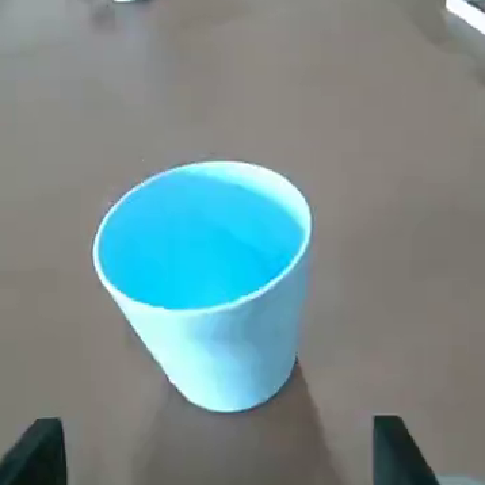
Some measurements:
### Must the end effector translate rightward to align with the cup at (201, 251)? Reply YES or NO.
NO.

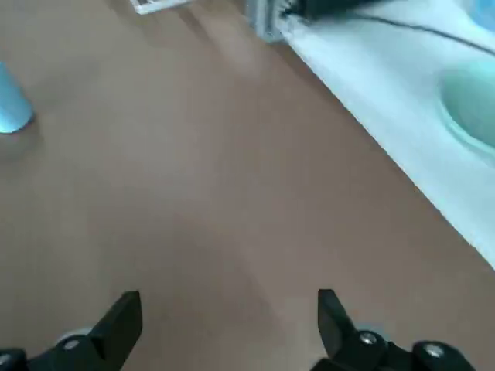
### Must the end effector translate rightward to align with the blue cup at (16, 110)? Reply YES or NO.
NO.

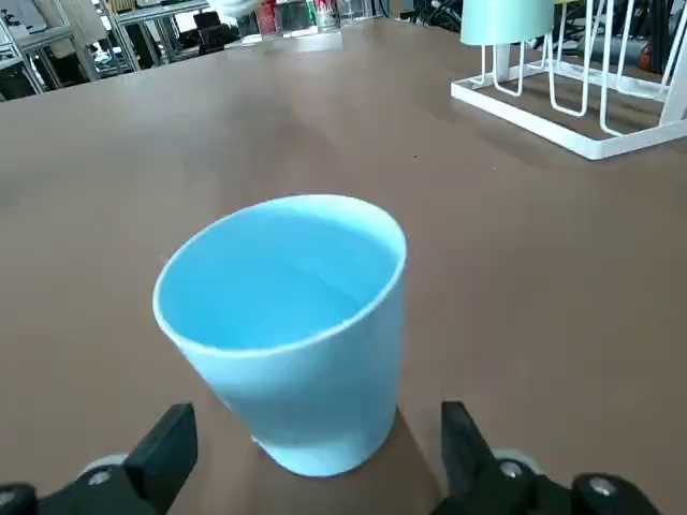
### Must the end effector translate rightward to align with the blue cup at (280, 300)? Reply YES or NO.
NO.

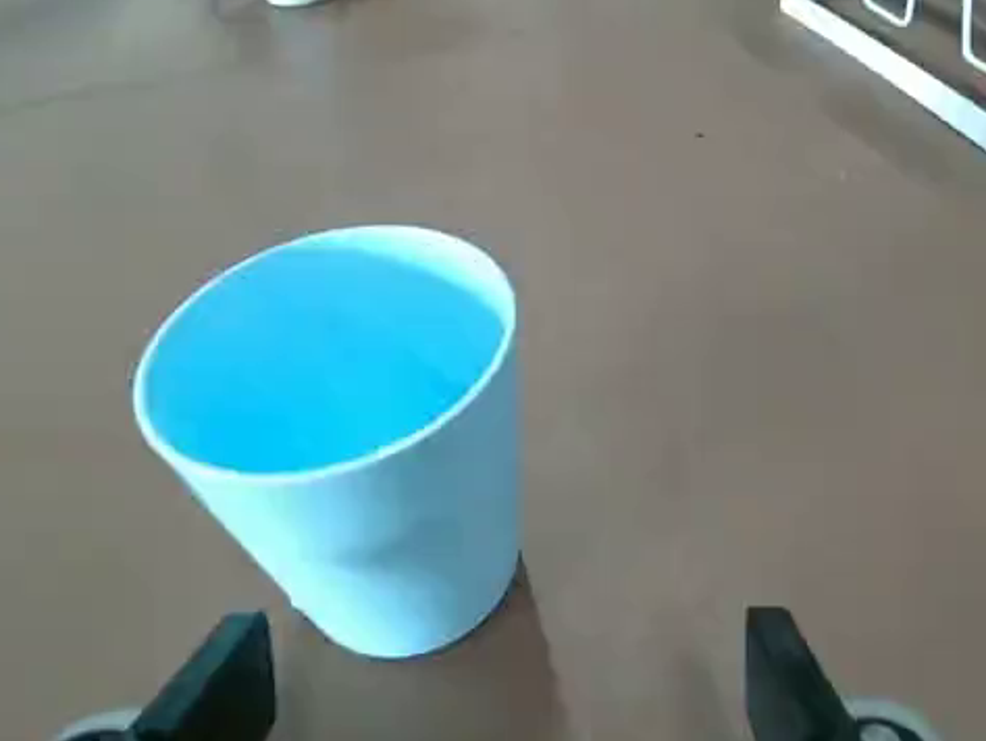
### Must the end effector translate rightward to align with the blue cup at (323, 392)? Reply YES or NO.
NO.

